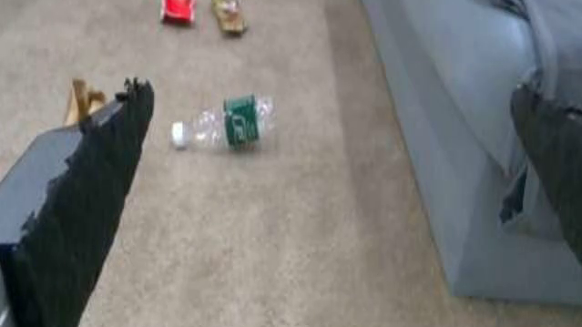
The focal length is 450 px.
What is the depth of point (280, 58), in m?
1.06
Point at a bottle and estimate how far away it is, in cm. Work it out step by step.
Pixel: (245, 118)
Edges: (171, 135), (273, 117)
Apparent size = √((273 − 171)² + (135 − 117)²) = 104 px
Actual size ≈ 17.7 cm
Depth = focal length × actual size / apparent size = 450 × 17.7 / 104 = 76.6 cm
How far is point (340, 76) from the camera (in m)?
1.02
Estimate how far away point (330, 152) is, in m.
0.80
